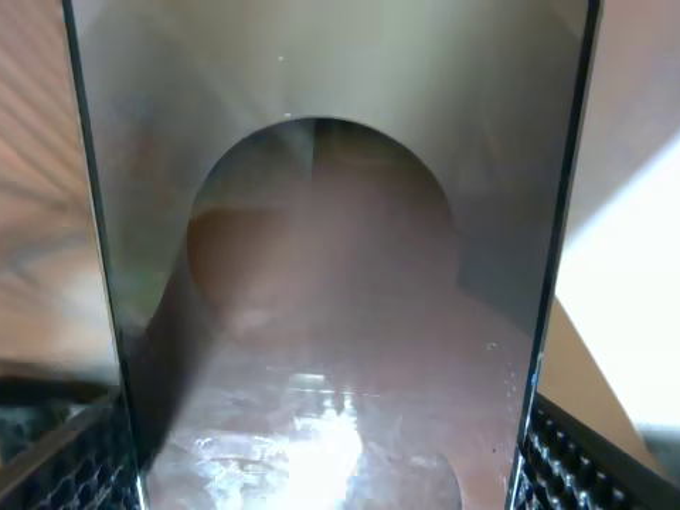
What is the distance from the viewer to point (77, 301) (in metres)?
0.333

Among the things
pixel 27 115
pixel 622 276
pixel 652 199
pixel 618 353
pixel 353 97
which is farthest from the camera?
pixel 618 353

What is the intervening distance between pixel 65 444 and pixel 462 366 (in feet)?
0.227

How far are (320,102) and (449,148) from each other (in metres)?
0.023

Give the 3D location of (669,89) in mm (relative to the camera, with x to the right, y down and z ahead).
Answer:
(277, -139, 385)

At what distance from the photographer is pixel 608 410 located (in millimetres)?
900

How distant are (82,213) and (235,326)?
198 mm

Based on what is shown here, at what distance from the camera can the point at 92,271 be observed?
303mm

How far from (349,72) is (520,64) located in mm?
28

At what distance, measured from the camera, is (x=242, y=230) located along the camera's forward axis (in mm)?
84

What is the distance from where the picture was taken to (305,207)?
0.083 m

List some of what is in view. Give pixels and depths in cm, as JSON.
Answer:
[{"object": "phone", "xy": [335, 285], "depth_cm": 8.6}]

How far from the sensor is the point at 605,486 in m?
0.069

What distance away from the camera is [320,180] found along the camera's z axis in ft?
0.267

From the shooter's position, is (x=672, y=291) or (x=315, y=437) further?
(x=672, y=291)

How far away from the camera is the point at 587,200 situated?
24.72 inches

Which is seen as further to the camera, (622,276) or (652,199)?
(622,276)

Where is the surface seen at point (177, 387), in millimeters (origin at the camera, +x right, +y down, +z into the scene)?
(-33, 27, 92)
